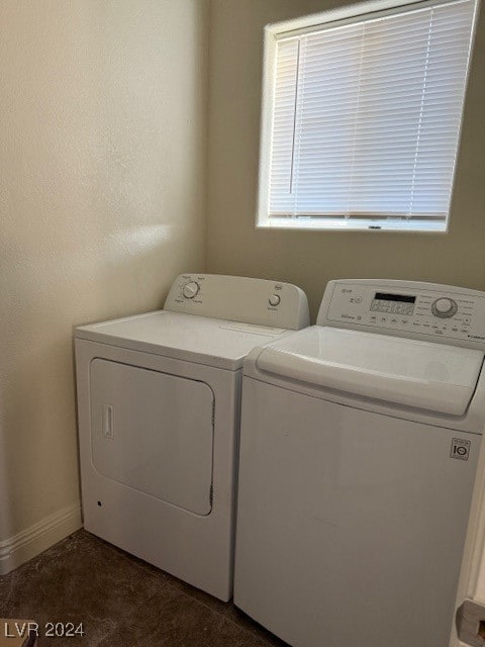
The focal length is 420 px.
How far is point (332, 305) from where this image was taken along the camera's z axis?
1638 millimetres

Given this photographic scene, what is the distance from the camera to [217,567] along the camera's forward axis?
1.41m

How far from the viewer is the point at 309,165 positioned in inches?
77.0

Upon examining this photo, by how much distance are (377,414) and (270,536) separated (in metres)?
0.53

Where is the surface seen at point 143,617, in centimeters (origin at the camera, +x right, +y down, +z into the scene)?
(-32, 97, 139)

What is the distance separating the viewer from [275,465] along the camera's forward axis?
120 centimetres

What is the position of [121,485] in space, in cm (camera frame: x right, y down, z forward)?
(-46, 61, 160)

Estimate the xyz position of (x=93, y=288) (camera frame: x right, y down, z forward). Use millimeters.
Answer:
(-598, -140, 1693)

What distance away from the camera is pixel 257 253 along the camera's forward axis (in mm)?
2068

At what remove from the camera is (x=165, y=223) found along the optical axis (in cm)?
198

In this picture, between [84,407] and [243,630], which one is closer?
[243,630]

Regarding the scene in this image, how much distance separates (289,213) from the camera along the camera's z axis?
204cm

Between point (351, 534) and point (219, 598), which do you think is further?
point (219, 598)

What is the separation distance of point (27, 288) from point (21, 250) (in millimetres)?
132

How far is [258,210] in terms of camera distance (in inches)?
80.7

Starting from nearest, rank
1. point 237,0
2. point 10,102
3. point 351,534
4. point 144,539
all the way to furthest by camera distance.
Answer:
point 351,534
point 10,102
point 144,539
point 237,0

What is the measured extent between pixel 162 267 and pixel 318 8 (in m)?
1.26

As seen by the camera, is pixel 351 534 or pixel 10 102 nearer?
pixel 351 534

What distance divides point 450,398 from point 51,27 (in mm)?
1657

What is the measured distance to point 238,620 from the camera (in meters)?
1.39

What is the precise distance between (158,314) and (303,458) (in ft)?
3.33

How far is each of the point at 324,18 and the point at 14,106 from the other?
1276mm

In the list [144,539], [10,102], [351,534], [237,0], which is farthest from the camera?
[237,0]
